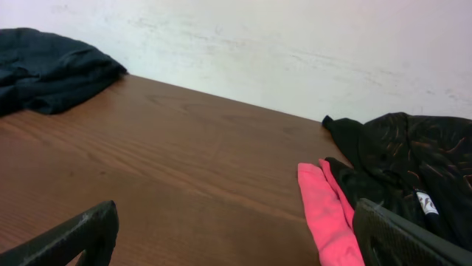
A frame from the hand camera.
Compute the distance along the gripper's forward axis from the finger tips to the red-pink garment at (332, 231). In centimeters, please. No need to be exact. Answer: ~15 cm
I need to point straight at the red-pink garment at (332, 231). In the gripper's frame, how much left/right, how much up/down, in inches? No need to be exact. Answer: right: 5 in, then down: 7 in
